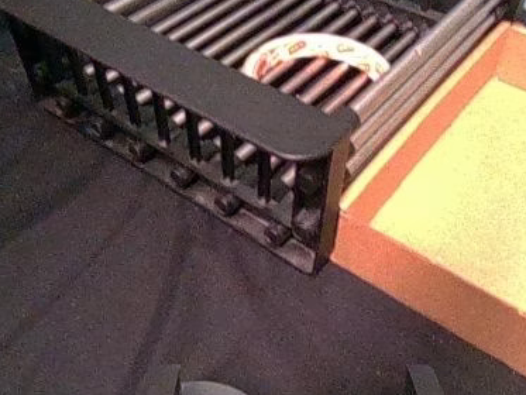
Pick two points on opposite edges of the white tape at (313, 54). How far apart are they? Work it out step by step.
Actual span ≈ 8.6 cm
Edges: (245, 58), (384, 56)
Span in pixels = √((384 - 245)² + (58 - 56)²) = 139 px
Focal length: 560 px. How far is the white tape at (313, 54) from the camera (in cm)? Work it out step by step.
Distance from the camera = focal length × actual span / span in pixels = 560 × 8.6 / 139 = 34.6 cm
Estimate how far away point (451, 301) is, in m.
0.234
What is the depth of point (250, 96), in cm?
21.8
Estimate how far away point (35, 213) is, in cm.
29.2
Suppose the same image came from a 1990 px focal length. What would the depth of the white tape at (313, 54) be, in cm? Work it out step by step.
Distance from the camera = focal length × actual span / span in pixels = 1990 × 8.6 / 139 = 123.1 cm
